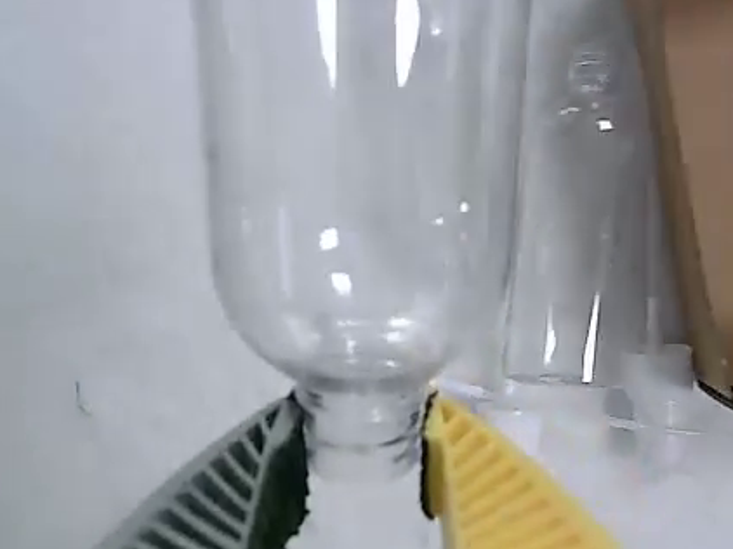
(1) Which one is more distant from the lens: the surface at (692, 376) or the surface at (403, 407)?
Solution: the surface at (692, 376)
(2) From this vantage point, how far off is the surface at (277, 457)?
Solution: roughly 11.3 centimetres
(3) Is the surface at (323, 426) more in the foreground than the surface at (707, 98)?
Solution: yes
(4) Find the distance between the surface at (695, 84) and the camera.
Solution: roughly 27.3 centimetres
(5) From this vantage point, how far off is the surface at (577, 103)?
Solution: roughly 28.1 centimetres
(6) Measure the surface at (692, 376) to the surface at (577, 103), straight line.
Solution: roughly 10.4 centimetres
